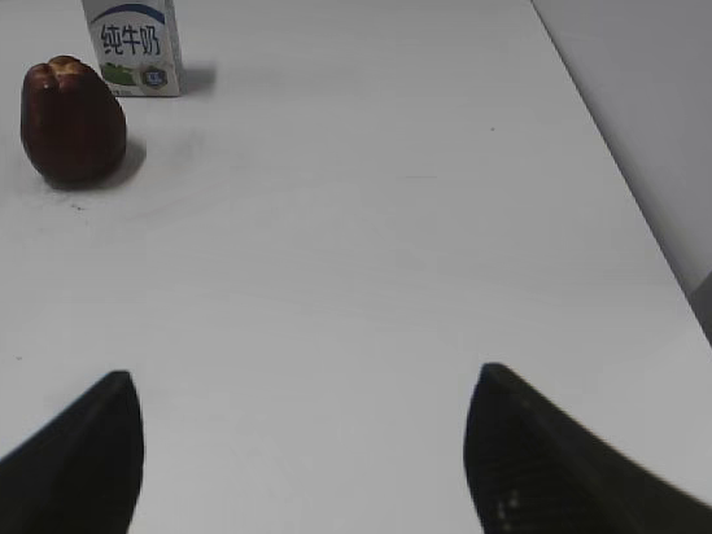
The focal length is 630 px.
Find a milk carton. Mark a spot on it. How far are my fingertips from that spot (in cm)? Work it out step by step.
Where the fingertips would meet: pixel (309, 420), depth: about 12.1 cm
Milk carton: pixel (135, 38), depth: about 45.2 cm
Forward = object depth - fingertip depth = 45.2 - 12.1 = 33.1 cm
Right of the fingertips: about -12.6 cm
Down from the fingertips: about -20.1 cm
Distance = sqrt(forward^2 + right^2 + down^2) = sqrt(33.1^2 + (-12.6)^2 + (-20.1)^2) = 40.7 cm
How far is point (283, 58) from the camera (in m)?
0.512
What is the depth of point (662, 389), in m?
0.315
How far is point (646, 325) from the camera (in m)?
0.338
